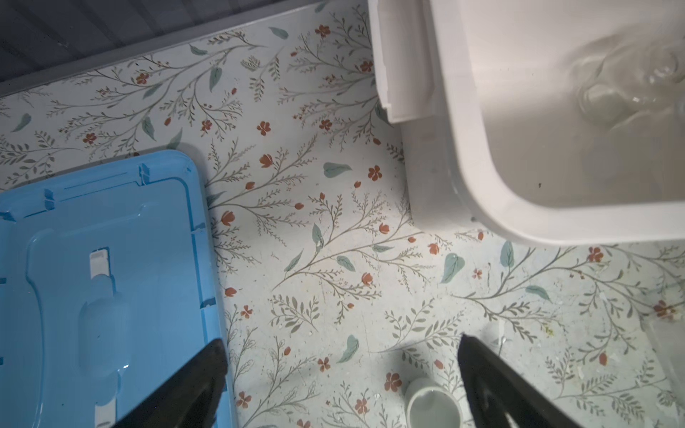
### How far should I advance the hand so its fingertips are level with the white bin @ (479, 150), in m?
0.032 m.

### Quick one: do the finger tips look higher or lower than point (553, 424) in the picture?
Higher.

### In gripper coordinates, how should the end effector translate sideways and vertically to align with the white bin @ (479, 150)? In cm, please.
5.4 cm to the right and 6.6 cm up.

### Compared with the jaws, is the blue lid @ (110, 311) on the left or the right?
Left.

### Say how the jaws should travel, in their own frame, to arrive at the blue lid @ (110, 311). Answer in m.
0.237 m to the left, 0.106 m down and 0.120 m forward.

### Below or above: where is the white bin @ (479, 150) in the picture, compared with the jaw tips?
Above.

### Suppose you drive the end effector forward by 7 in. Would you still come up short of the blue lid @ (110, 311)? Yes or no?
No.

